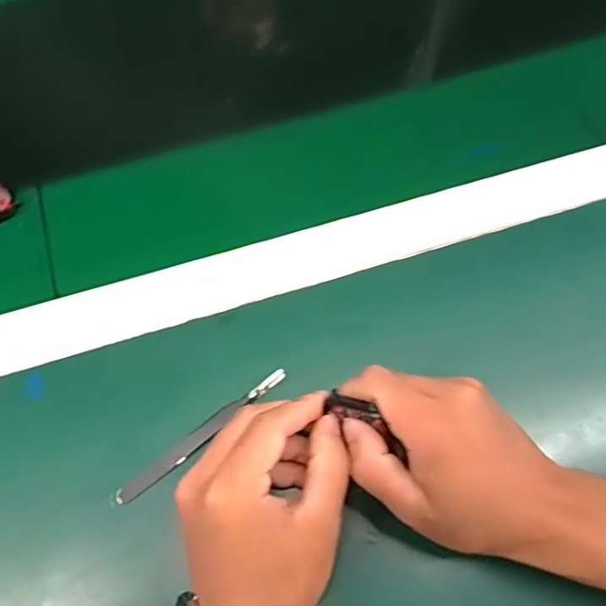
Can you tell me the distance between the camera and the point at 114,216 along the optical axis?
83.5cm

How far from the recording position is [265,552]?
26.1 cm

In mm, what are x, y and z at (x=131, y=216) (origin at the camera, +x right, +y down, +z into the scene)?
(-252, -127, 841)

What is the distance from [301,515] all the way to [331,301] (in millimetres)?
373

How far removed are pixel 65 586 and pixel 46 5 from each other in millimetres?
1073

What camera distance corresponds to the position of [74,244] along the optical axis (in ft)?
2.703

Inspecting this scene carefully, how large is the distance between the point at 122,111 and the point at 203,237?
1.594 feet

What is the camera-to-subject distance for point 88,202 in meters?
0.820

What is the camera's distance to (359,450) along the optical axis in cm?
29.4

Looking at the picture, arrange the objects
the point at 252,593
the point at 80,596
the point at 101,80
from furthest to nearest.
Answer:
the point at 101,80, the point at 80,596, the point at 252,593

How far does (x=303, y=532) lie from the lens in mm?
268

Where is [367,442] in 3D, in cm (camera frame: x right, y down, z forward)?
(3.2, 7.0, 29.3)

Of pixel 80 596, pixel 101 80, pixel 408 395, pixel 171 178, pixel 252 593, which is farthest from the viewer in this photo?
pixel 101 80

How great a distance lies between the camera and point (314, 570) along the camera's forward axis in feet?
0.892

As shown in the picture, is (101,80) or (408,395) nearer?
(408,395)

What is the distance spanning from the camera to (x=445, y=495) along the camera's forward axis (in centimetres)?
28.0

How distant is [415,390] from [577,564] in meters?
0.110

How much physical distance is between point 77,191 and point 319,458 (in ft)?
2.180

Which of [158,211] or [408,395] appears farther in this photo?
[158,211]

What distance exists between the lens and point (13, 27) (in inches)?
41.55

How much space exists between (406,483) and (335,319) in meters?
0.355

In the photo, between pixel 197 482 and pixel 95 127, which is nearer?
pixel 197 482

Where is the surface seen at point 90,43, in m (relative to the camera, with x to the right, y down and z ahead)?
(-0.420, -0.512, 1.117)
